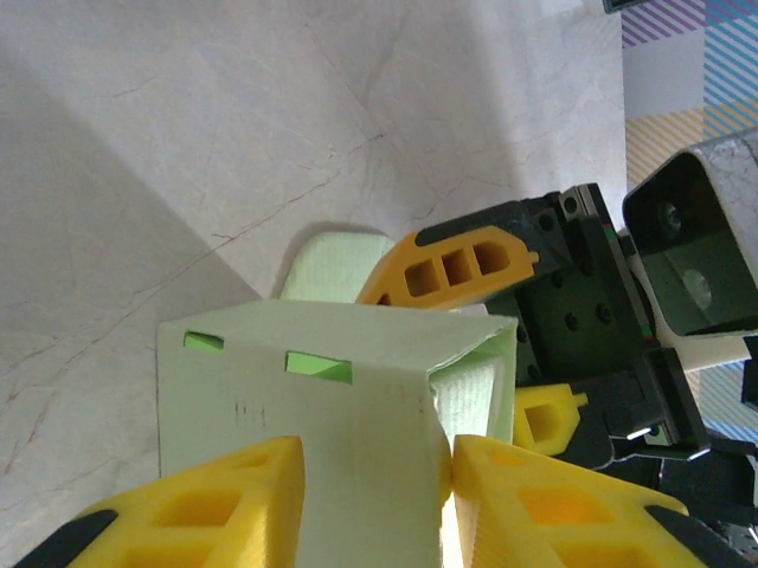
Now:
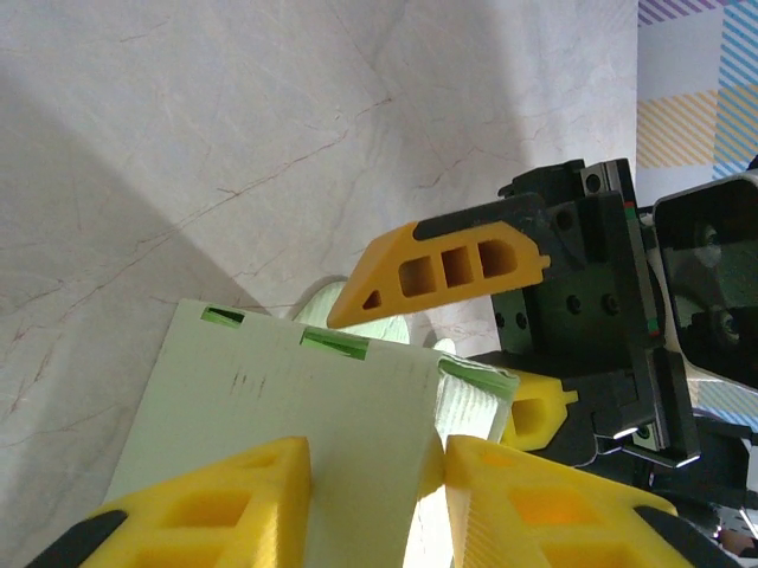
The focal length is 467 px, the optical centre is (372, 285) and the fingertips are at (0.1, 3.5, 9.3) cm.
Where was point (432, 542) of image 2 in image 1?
out of view
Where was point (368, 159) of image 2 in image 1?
[362, 195]
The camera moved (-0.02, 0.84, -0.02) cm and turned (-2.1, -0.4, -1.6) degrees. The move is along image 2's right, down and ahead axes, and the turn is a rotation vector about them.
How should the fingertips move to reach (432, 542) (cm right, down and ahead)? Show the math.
In image 1: out of view, so can't triangulate
Depth by eye ≈ 8.8 cm
Right of the camera = (x - centre x) * depth / focal length = (432 - 372) * 8.8 / 467 = 1.1 cm
Down from the camera = (y - centre y) * depth / focal length = (542 - 285) * 8.8 / 467 = 4.8 cm
Offset = (right, down, depth) - fingertips = (1.1, 4.8, 8.8) - (0.1, 3.5, 9.3) = (1.0, 1.3, -0.5) cm
Between the fingers? maybe
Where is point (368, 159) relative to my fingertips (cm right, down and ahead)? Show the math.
In image 1: (362, 195)
Lens distortion: small
Without the rotation = (362, 195) rotated by (2.1, 0.4, 1.6) degrees = (368, 177)
Parallax in y = 177 - 159 = 18 px
Pixels from centre = 177 - 285 = -108 px
Depth = (focal length * move down - pixels from centre * move ahead) / parallax = (467 * 0.84 - (-108) * (-0.02)) / 18 = (392.28 - 2.16) / 18 = 390.12 / 18 = 21.7 cm
Right of the camera = (x - centre x) * depth / focal length = (368 - 372) * 21.7 / 467 = -0.2 cm
Down from the camera = (y - centre y) * depth / focal length = (159 - 285) * 21.7 / 467 = -5.9 cm
Offset = (right, down, depth) - fingertips = (-0.2, -5.9, 21.7) - (0.1, 3.5, 9.3) = (-0.3, -9.4, 12.4) cm
Between the fingers? no
